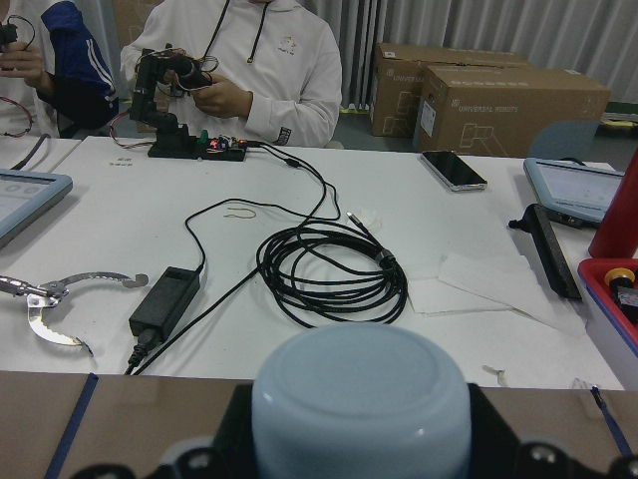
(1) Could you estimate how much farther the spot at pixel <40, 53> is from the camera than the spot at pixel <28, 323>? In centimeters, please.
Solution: 47.4
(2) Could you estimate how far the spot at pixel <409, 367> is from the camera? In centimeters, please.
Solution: 12.3
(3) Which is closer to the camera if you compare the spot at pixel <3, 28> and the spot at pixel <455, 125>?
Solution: spot at pixel <3, 28>
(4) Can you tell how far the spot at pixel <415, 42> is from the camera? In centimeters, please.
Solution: 300.1
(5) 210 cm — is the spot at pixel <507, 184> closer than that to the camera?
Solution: yes
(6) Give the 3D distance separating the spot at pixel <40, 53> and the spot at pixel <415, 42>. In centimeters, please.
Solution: 246.7
